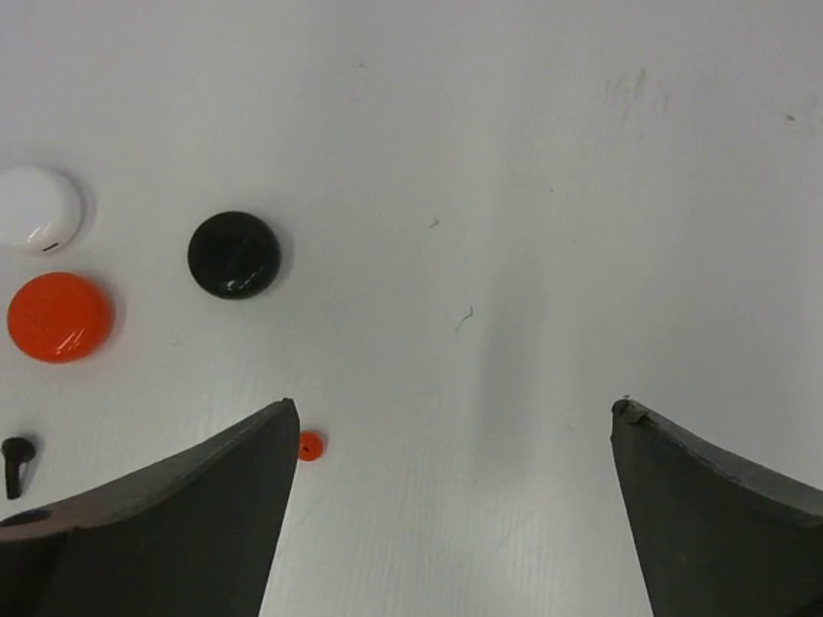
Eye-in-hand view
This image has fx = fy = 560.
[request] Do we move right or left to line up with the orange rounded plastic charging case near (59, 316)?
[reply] Confirmed: left.
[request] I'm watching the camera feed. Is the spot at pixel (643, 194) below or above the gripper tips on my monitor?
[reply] The spot at pixel (643, 194) appears above the gripper tips in the photo.
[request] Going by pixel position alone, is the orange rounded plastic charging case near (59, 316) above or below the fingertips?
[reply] In the 2D image, the orange rounded plastic charging case near (59, 316) is above the fingertips.
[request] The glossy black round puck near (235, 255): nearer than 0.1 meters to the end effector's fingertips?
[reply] nope
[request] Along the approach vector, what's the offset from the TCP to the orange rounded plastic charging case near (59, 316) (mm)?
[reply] That'd be 116 millimeters.
